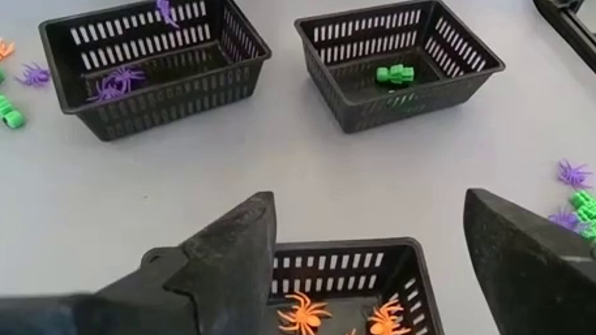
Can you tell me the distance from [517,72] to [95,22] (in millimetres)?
405

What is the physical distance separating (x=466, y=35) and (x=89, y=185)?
34.1cm

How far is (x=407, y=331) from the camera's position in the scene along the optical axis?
241mm

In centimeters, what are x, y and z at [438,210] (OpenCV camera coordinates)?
(10.8, 3.3, 31.9)

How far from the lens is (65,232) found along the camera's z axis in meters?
0.30

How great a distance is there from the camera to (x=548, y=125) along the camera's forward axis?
0.38 m

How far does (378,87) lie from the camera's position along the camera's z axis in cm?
39.3

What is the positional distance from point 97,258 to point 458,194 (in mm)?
263

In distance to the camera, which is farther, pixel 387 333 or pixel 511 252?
pixel 387 333

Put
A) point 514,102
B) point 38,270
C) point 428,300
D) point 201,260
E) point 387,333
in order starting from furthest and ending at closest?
point 514,102 → point 38,270 → point 387,333 → point 428,300 → point 201,260

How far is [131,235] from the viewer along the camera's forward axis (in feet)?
0.97

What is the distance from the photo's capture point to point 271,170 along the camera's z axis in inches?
13.17

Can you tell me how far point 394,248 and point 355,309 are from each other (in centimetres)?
5.5

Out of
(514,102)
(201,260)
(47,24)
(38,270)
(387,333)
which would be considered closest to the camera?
(201,260)

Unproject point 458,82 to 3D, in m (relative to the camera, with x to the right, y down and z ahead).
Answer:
(0.134, -0.070, 0.339)

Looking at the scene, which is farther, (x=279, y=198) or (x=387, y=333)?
(x=279, y=198)

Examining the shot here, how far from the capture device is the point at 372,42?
408 mm

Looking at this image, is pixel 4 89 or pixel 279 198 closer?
pixel 279 198

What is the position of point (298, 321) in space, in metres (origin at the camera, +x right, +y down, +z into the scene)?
(0.001, 0.093, 0.261)

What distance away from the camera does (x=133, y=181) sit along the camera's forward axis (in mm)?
322

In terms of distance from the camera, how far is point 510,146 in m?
0.36

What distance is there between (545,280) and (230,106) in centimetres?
32.6

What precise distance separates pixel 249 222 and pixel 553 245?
0.06 m
